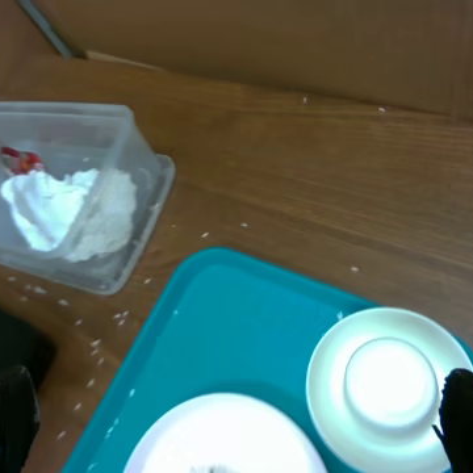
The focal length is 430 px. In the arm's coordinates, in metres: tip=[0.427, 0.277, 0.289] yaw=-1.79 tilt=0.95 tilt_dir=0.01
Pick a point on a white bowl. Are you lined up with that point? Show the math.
White bowl: at (388, 354)
Where the gripper would land, going straight down: (342, 438)
Offset right in the image ≈ 0.038 m
Offset up in the image ≈ 0.049 m
Image right, in the arm's axes = (cos(yaw), sin(yaw)) = (cos(-1.79), sin(-1.79)) = (-0.217, -0.976)
Image up, in the arm's axes = (-sin(yaw), cos(yaw)) = (0.976, -0.217)
Move = offset right × image right + offset up × image up = 0.038 × (-0.217, -0.976) + 0.049 × (0.976, -0.217) = (0.040, -0.048) m
Goal = tip + move = (0.427, 0.277) + (0.040, -0.048) = (0.467, 0.229) m
Distance to move = √(0.040² + (-0.048)²) = 0.062 m
Lined up (within 0.02 m)? 0.062 ≥ 0.02, so no
